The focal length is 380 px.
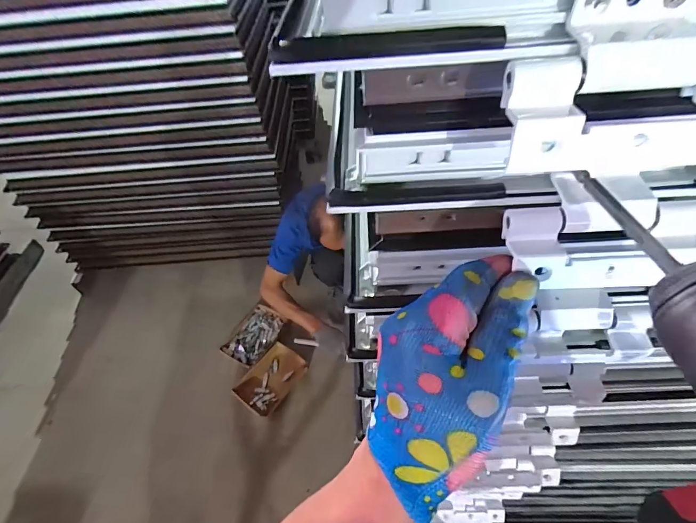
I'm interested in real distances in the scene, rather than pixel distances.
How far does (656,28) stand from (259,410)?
1540 mm

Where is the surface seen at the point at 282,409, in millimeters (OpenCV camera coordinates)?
(-259, 580, 1493)

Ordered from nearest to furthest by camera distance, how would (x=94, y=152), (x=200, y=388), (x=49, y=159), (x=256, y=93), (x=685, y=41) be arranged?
(x=685, y=41) < (x=256, y=93) < (x=200, y=388) < (x=49, y=159) < (x=94, y=152)

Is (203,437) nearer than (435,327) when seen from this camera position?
No

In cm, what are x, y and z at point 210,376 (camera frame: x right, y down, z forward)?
(-54.5, 45.4, 149.9)

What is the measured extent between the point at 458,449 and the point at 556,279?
0.100m

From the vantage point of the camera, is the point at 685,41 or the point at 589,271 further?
the point at 589,271

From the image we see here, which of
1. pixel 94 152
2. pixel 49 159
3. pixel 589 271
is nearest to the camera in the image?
pixel 589 271

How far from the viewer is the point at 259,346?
1620 mm

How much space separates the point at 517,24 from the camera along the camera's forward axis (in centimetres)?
16.9

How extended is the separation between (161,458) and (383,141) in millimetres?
1504

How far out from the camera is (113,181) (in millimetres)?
1969

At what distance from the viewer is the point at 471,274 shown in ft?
0.641

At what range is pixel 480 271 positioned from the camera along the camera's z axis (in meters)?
0.197

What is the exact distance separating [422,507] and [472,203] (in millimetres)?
160

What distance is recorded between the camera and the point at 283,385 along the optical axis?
5.016 ft

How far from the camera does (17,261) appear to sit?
193.9 centimetres

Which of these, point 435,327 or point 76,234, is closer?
point 435,327

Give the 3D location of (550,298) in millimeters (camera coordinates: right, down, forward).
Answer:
(131, 24, 246)

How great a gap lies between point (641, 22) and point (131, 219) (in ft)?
7.726

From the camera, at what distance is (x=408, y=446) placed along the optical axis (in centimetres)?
18.6

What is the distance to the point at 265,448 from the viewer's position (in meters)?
1.446

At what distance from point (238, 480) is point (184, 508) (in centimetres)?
19.3
